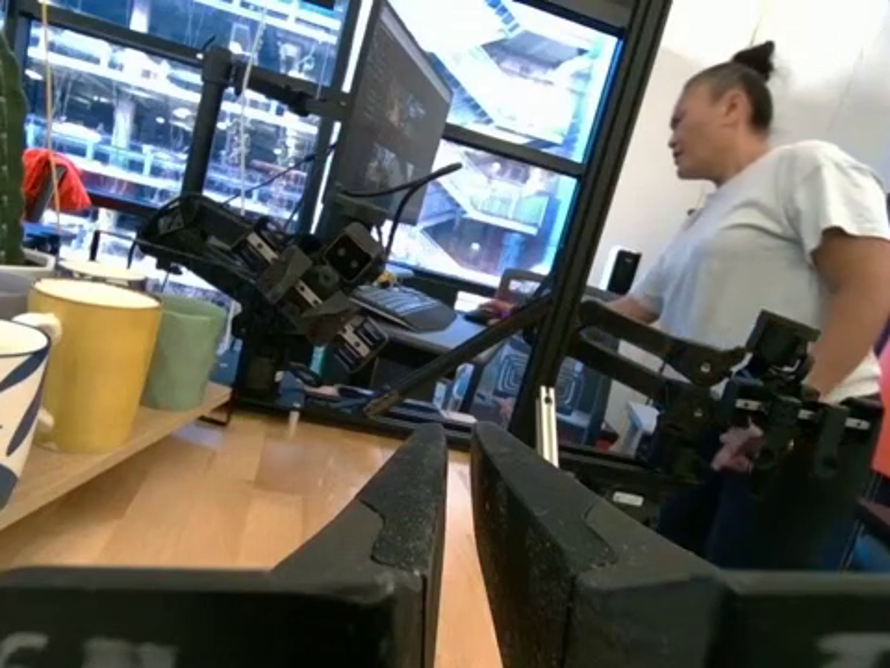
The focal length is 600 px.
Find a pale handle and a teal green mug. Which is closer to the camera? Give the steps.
Pale handle: pixel (32, 318), depth ≈ 39.3 cm
Teal green mug: pixel (193, 316), depth ≈ 56.8 cm
Depths: 39.3 < 56.8
Answer: pale handle
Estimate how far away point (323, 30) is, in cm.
331.9
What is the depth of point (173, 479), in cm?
55.1
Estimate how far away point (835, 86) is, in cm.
308.5
